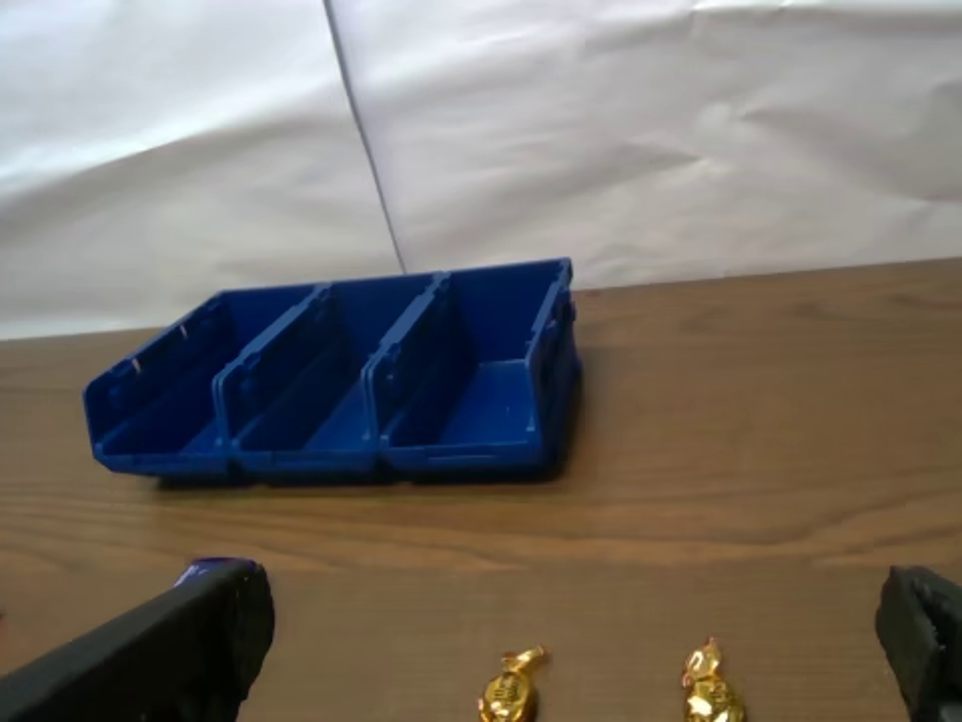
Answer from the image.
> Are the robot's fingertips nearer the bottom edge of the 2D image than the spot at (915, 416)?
yes
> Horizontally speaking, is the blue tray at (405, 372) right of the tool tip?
no
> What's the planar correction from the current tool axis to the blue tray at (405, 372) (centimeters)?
11.3 left / 11.9 down
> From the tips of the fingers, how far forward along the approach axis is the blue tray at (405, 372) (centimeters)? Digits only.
27.7
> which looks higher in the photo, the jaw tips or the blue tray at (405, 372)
the blue tray at (405, 372)
